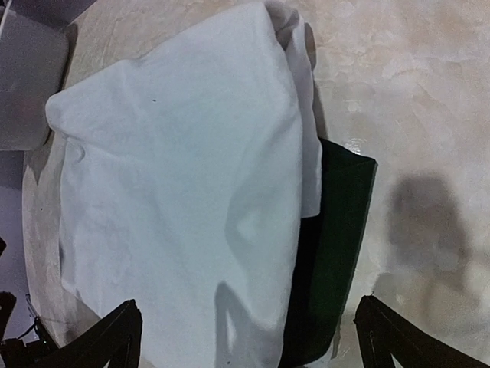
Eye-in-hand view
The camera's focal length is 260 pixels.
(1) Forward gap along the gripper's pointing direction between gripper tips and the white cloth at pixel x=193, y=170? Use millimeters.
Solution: 83
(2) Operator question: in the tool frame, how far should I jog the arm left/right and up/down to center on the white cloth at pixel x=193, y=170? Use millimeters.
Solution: left 33; up 28
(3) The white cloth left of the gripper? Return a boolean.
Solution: True
